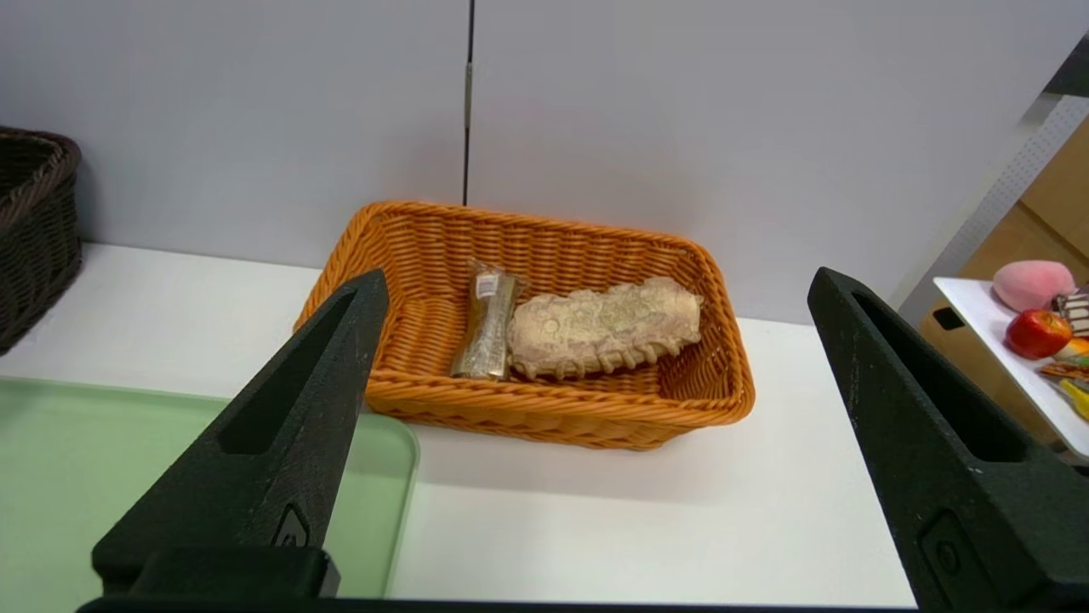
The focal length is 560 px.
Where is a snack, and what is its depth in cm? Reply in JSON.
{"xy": [584, 333], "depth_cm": 41.7}
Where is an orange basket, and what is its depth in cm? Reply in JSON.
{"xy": [630, 409], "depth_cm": 33.0}
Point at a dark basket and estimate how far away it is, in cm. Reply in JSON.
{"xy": [39, 154], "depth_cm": 42.8}
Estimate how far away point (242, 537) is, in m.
0.064
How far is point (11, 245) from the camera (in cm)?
38.0
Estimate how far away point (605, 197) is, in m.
0.458
